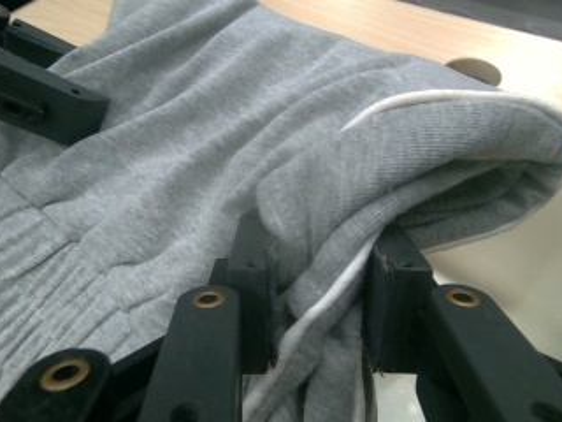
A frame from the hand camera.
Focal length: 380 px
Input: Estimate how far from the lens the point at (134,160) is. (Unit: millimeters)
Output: 148 millimeters
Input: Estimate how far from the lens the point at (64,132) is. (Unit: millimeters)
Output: 132 millimeters
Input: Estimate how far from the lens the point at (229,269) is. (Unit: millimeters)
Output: 72 millimeters
